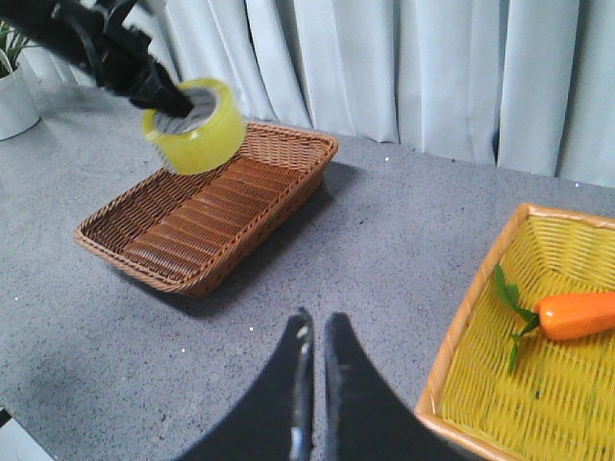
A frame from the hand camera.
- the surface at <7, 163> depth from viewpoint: 101.4cm
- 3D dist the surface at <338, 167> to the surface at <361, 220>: 14.3cm
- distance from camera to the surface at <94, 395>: 51.2cm
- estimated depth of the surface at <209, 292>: 59.0cm
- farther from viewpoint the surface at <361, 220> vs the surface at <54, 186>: The surface at <54, 186>
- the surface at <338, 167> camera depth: 76.7cm
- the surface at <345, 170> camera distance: 75.6cm
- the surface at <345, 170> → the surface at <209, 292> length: 30.0cm
